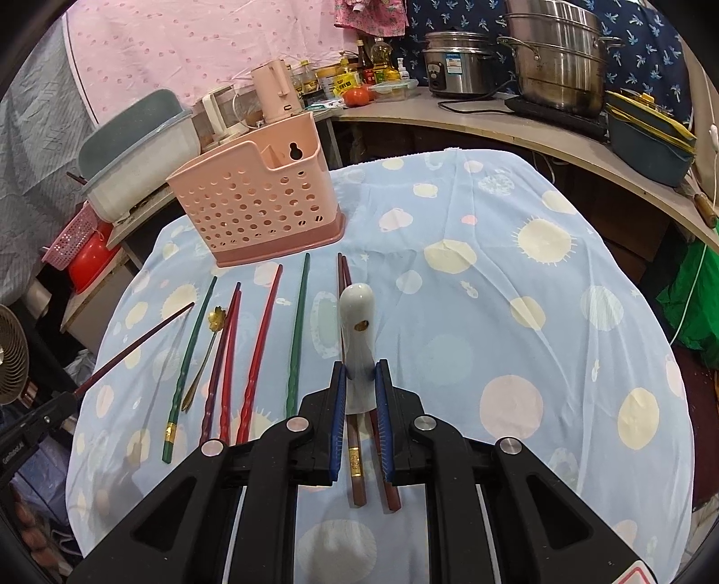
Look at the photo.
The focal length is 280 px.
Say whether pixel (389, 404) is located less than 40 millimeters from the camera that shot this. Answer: No
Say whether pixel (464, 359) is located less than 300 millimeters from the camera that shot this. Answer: Yes
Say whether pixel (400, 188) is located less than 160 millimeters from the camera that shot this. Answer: No
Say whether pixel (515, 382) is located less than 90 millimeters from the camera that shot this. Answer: No
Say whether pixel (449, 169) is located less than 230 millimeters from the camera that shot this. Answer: No
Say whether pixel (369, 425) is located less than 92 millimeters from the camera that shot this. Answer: No
